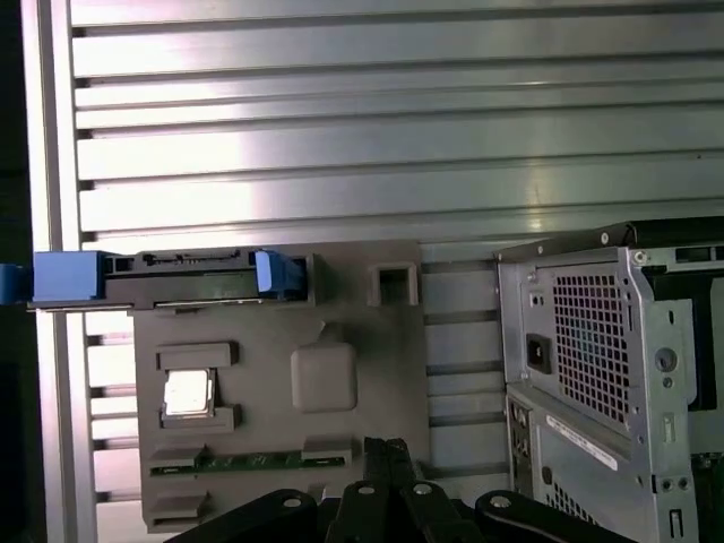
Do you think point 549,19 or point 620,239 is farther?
point 549,19

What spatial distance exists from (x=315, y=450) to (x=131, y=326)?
6.60 inches

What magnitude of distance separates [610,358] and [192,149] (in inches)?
12.39

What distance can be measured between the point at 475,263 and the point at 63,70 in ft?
1.154

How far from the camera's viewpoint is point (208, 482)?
331mm

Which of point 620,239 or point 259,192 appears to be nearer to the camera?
point 620,239

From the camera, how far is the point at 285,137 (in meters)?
0.345

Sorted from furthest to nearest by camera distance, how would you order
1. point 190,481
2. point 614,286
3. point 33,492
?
point 33,492
point 190,481
point 614,286

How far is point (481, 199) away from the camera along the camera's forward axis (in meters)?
0.350

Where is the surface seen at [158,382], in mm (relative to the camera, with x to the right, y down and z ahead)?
(-151, 79, 331)

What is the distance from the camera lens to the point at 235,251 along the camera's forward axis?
192 mm

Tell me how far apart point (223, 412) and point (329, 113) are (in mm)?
238

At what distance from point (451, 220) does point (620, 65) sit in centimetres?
18.7

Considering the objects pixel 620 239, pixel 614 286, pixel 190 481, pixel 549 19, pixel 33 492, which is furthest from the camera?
pixel 33 492

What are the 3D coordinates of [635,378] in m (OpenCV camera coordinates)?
(0.113, 0.042, 0.183)

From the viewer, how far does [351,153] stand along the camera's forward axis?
0.347 metres

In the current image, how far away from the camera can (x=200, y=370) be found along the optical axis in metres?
0.328

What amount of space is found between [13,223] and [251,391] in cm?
114.1

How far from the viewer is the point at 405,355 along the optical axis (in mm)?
341

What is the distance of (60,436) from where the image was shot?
13.25 inches

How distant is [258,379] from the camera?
33.5cm

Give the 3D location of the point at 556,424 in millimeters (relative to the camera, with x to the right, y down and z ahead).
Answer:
(111, 85, 256)
